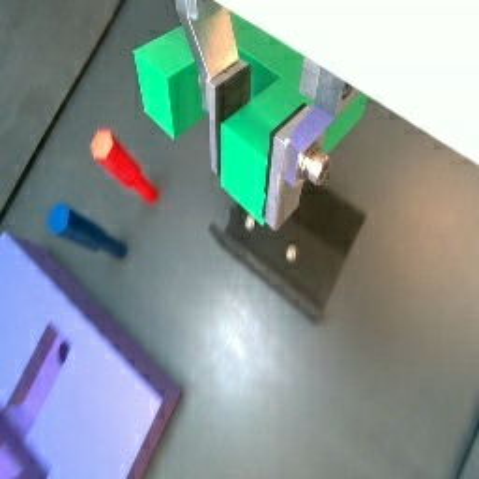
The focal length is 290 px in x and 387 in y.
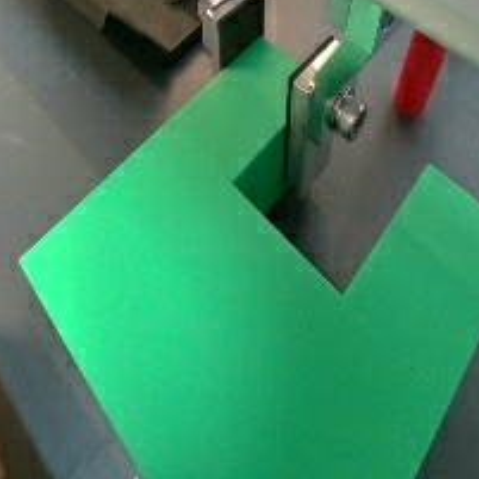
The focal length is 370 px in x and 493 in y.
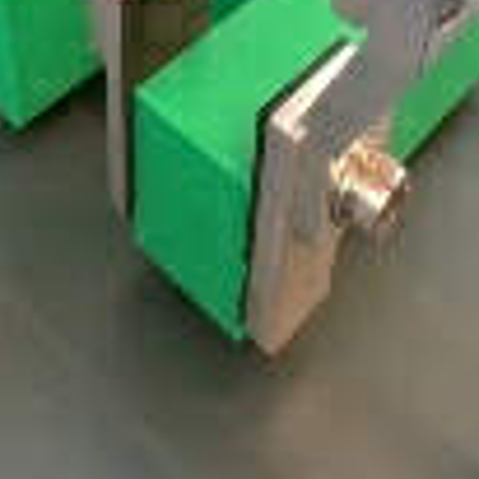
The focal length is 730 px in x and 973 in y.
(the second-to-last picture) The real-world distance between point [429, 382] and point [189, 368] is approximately 6 centimeters.
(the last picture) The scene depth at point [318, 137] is 12 centimeters.
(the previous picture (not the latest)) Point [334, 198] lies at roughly 15 centimeters from the camera.
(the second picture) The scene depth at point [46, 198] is 16 centimeters.
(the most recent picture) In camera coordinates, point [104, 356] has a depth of 15 centimeters.
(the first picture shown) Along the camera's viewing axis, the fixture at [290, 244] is 31 centimeters out.
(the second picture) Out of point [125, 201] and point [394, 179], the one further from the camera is point [394, 179].
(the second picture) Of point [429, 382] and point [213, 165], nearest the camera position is point [429, 382].
